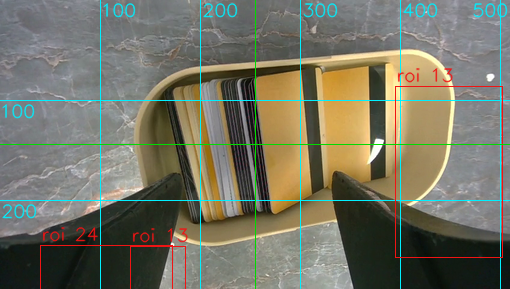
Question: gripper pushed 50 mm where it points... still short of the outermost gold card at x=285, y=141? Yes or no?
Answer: No

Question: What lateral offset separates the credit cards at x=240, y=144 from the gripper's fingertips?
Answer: 9 mm left

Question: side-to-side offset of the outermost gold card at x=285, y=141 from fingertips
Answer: 19 mm right

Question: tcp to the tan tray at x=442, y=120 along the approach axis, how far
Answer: 37 mm

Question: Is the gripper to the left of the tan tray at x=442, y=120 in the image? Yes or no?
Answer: Yes

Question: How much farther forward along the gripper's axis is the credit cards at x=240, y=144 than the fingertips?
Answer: 20 mm

